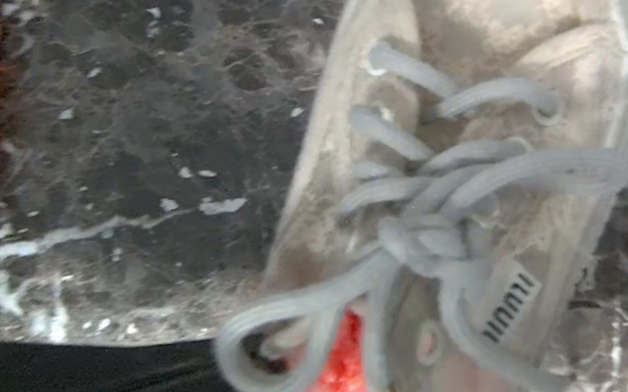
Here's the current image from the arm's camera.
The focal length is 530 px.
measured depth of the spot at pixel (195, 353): 13.1 centimeters
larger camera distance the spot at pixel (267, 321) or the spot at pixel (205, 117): The spot at pixel (205, 117)
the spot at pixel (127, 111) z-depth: 23.6 centimeters
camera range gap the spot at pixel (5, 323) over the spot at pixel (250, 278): 4.0 centimeters
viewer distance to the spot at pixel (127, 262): 23.4 centimeters
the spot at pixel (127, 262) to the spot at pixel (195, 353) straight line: 11.2 centimeters
